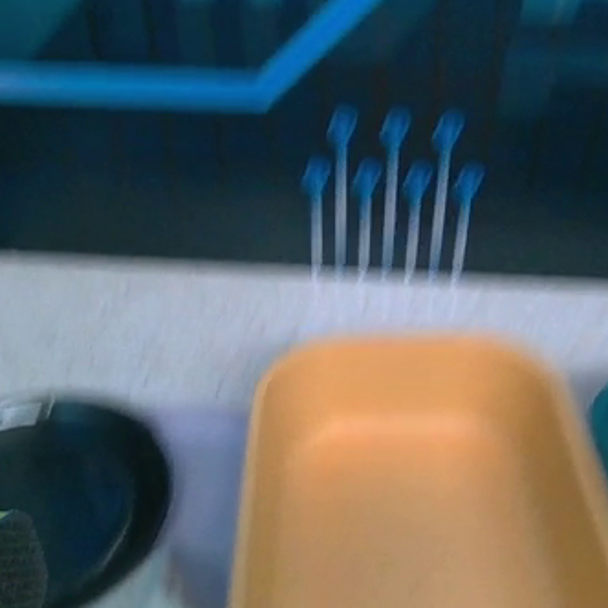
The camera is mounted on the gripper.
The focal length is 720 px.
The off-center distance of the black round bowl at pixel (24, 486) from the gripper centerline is 7.5 inches left.
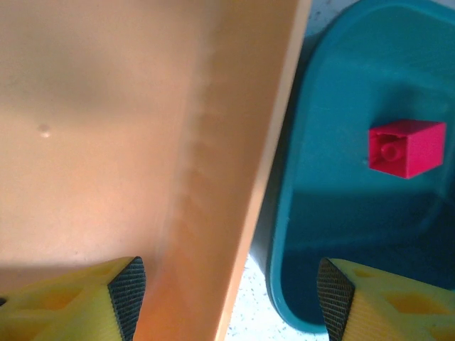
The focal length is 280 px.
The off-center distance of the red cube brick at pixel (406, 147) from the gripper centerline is 4.6 inches right.
